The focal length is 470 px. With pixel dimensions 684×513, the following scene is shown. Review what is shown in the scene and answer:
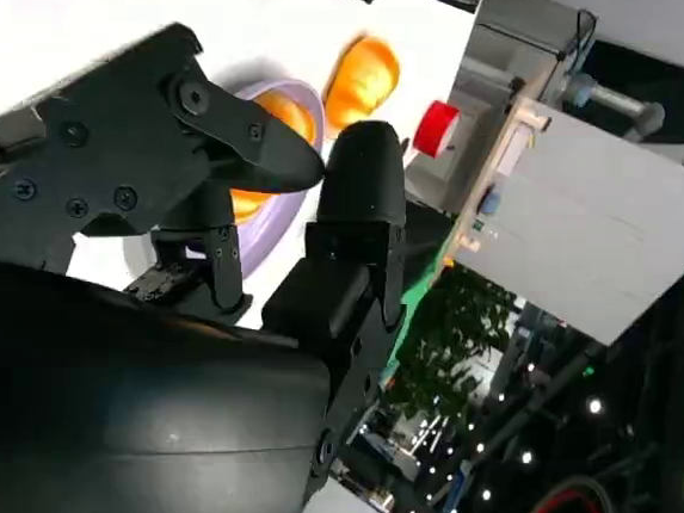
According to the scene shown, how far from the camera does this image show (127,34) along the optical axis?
9.12 inches

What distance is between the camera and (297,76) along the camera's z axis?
0.40 m

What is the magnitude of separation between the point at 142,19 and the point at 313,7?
0.548 ft

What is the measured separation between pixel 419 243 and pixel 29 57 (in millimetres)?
1063

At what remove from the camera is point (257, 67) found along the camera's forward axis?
340mm

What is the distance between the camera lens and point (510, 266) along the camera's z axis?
2.65 metres

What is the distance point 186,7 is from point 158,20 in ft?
0.07

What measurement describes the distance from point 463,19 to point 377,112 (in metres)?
0.26

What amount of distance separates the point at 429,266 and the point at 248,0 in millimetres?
994

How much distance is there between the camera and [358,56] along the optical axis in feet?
1.44

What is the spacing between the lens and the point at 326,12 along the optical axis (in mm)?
382

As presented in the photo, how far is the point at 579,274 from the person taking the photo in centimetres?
249.2

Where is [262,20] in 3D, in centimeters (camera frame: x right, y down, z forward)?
(-5.5, -16.1, 31.8)

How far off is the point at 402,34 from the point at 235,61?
0.983ft

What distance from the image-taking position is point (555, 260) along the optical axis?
2509 millimetres

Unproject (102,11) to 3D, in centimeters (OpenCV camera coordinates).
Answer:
(-11.2, -11.4, 21.5)

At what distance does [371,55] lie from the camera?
447 mm

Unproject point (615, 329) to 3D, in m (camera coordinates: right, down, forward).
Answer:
(1.507, 0.406, 2.573)
